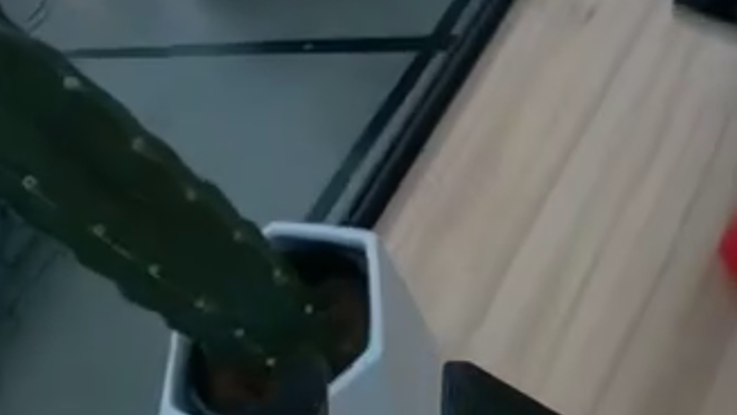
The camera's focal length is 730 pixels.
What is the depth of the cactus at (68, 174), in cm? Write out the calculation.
Actual size ≈ 5.7 cm
Endpoints: (33, 225), (120, 102)
Size in pixels = √((120 - 33)² + (225 - 102)²) = 151 px
Depth = focal length × actual size / size in pixels = 730 × 5.7 / 151 = 27.6 cm
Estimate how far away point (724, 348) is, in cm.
38.5
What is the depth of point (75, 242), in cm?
29.2
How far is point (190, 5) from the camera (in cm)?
334.7
